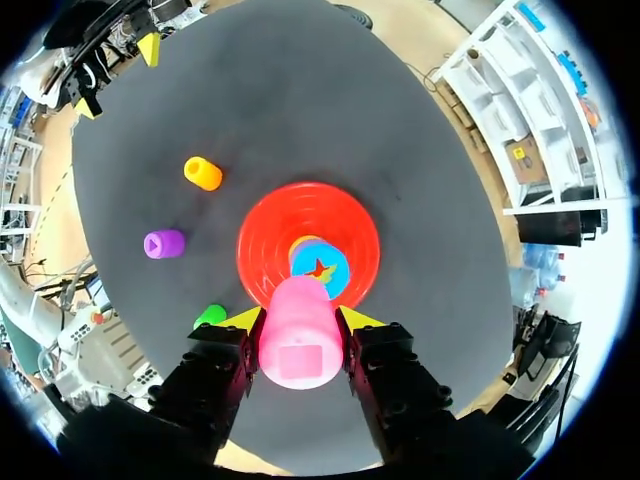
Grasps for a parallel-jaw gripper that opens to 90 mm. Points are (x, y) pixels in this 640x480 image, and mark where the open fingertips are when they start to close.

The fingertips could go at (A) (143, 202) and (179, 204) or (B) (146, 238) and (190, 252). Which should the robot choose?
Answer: B

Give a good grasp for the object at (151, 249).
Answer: [[165, 222], [169, 264]]

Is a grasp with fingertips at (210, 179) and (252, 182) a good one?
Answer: No

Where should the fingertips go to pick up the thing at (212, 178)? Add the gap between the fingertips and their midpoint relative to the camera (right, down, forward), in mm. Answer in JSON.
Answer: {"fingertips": [[196, 194], [217, 157]], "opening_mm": 51, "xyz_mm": [-121, -69, 226]}

